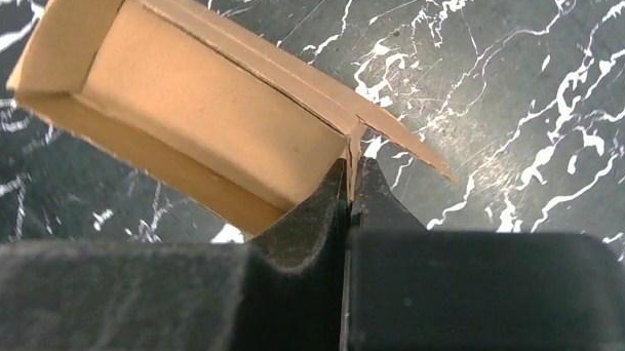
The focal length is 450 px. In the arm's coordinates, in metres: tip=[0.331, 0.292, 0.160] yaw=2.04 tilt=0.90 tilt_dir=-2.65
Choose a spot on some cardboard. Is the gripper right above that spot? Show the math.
Cardboard: at (142, 72)
Going straight down, the gripper lands at: (367, 148)
Error right in the picture ~ -0.147 m
Error up in the picture ~ 0.050 m
Picture right, in the arm's axes = (cos(yaw), sin(yaw)) = (cos(2.04), sin(2.04)) = (-0.452, 0.892)
Picture up, in the arm's axes = (-sin(yaw), cos(yaw)) = (-0.892, -0.452)
Move = error right * picture right + error up * picture up = -0.147 * (-0.452, 0.892) + 0.050 * (-0.892, -0.452) = (0.022, -0.154) m
Target = tip + move = (0.331, 0.292) + (0.022, -0.154) = (0.353, 0.138) m
Length of the move = sqrt(0.022**2 + (-0.154)**2) = 0.156 m
Lined up (within 0.02 m)? 0.156 >= 0.02, so no
